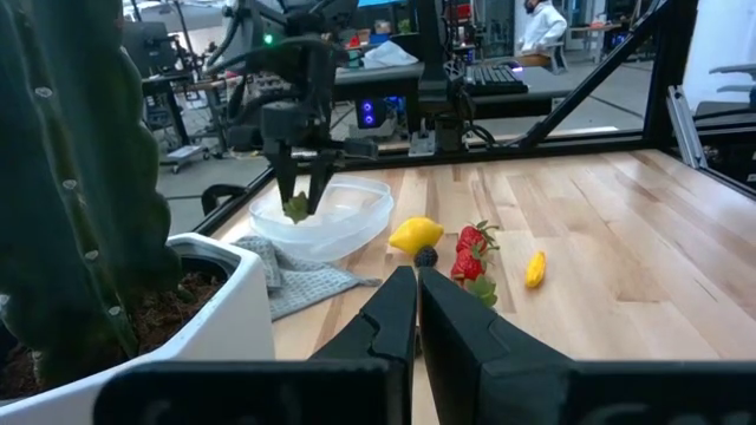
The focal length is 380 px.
From the camera's spot, on which side of the cactus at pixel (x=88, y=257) should I tell someone to look for the dark berry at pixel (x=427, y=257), left or right?
a) right
b) left

a

Which edge should a side-to-side scan start from, left or right, if the dark berry is meant to come after the cactus?
a) left
b) right

a

Which of the cactus or the dark berry could the wrist camera touch with a shorter straight move?
a) the cactus
b) the dark berry

a

